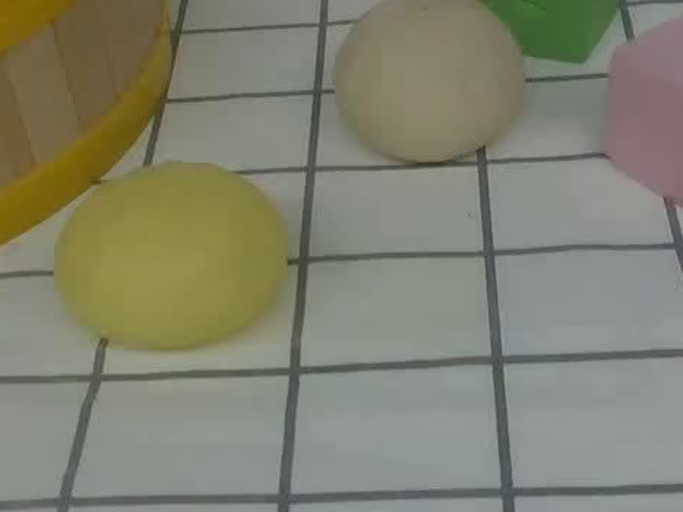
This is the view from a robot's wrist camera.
(1) Sliding the yellow bun @ <171, 252> away from the beige bun @ <430, 75>? Push it left or right, as the camera sees it?
Solution: left
(2) With image x growing to the right, if the target is the yellow bun @ <171, 252> and the gripper is at the beige bun @ <430, 75>, is the error (target x minus gripper x) positive or negative?
Solution: negative
